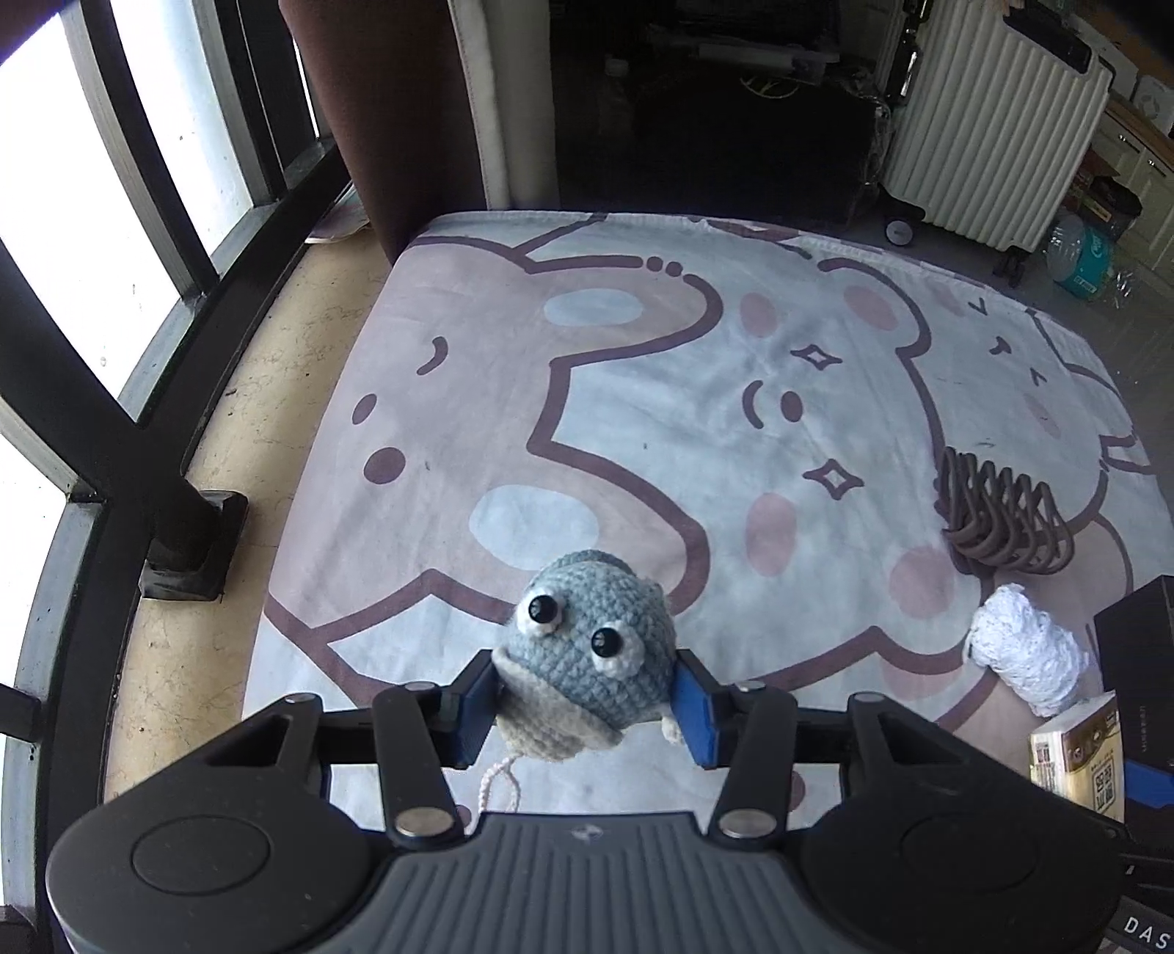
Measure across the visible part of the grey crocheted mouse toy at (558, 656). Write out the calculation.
True span ≈ 4.6 cm
Edge pixels: (493, 661), (675, 648)
Span in the image = √((675 − 493)² + (661 − 648)²) = 182 px
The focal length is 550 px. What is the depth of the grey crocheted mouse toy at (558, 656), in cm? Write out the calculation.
Depth = focal length × true span / span in the image = 550 × 4.6 / 182 = 13.9 cm
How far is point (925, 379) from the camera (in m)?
0.331
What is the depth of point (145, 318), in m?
0.263
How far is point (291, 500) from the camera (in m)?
0.348
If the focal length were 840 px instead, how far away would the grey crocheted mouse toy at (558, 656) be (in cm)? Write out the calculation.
Depth = focal length × true span / span in the image = 840 × 4.6 / 182 = 21.2 cm
